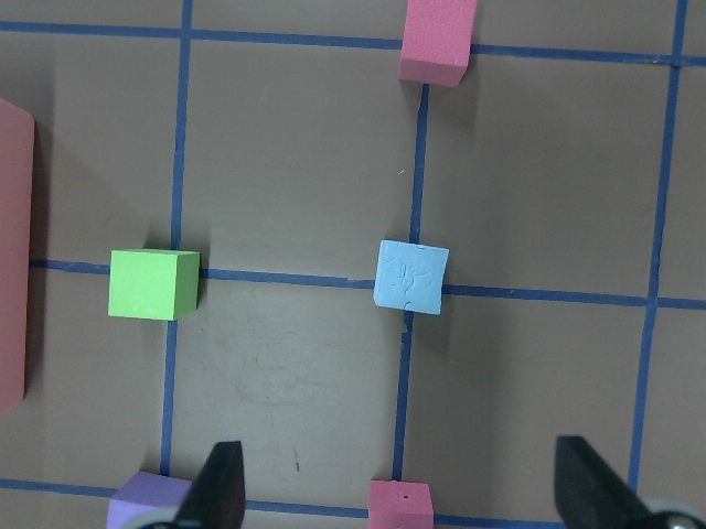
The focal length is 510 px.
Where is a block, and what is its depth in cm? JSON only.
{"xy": [410, 269], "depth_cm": 45.4}
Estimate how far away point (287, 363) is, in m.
0.521
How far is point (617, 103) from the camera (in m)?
0.499
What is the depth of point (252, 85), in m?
0.507
